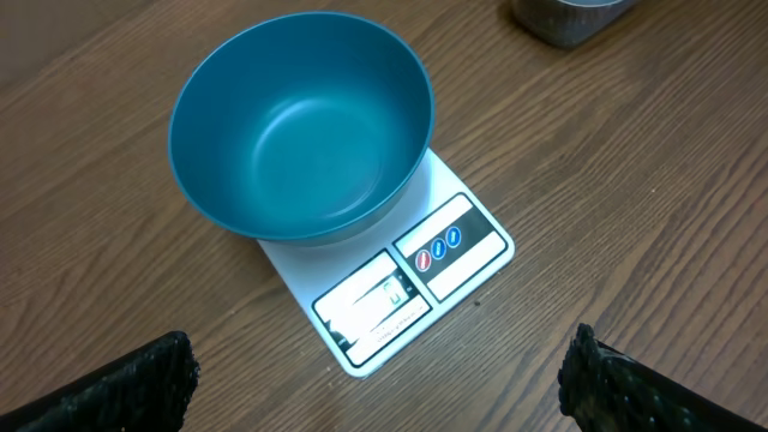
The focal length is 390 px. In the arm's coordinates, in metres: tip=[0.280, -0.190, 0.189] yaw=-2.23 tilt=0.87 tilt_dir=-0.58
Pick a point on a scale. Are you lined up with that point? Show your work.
Scale: at (377, 283)
Spot straight below the gripper: (408, 376)
Offset right in the picture ≈ -0.021 m
Offset up in the picture ≈ 0.061 m
Picture right, in the arm's axes = (cos(yaw), sin(yaw)) = (cos(-2.23), sin(-2.23)) = (-0.612, -0.790)
Picture up, in the arm's axes = (-sin(yaw), cos(yaw)) = (0.790, -0.612)
Move = offset right * picture right + offset up * picture up = -0.021 * (-0.612, -0.790) + 0.061 * (0.790, -0.612) = (0.061, -0.021) m
Target = tip + move = (0.280, -0.190) + (0.061, -0.021) = (0.341, -0.211) m
Length of the move = sqrt(0.061^2 + (-0.021)^2) = 0.065 m
Lined up (within 0.02 m)? 0.065 >= 0.02, so no
